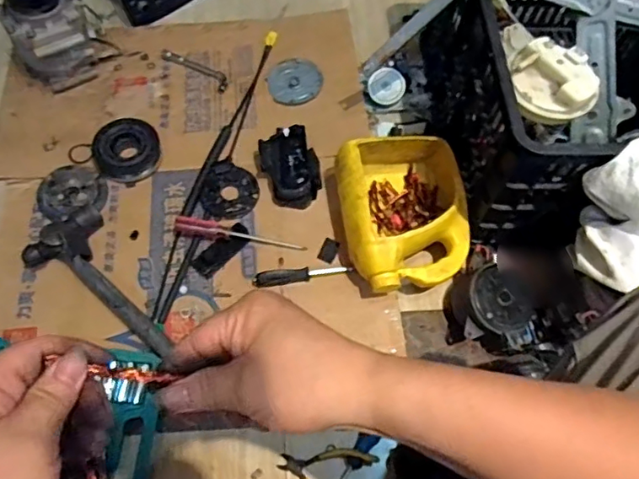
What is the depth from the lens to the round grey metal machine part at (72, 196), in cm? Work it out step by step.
Opposite edges: (36, 192), (108, 192)
Real span parallel to the image plane ≈ 11.5 cm
Apparent span = 108 − 36 = 72 px
Focal length ≈ 550 px
Depth = focal length × real span ÷ apparent span = 550 × 11.5 ÷ 72 = 87.8 cm
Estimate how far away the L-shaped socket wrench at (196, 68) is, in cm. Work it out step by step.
Opposite edges: (163, 49), (227, 86)
Real span parallel to the image plane ≈ 13.5 cm
Apparent span = √((227 − 163)² + (86 − 49)²) = 74 px
Depth = focal length × real span ÷ apparent span = 550 × 13.5 ÷ 74 = 100.3 cm
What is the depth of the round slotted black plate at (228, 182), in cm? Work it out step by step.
Opposite edges: (228, 156), (228, 219)
Real span parallel to the image plane ≈ 10.2 cm
Apparent span = 219 − 156 = 63 px
Depth = focal length × real span ÷ apparent span = 550 × 10.2 ÷ 63 = 89.0 cm
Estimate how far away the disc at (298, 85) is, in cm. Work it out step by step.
Opposite edges: (266, 81), (323, 81)
Real span parallel to the image plane ≈ 10.4 cm
Apparent span = 323 − 266 = 57 px
Depth = focal length × real span ÷ apparent span = 550 × 10.4 ÷ 57 = 100.4 cm
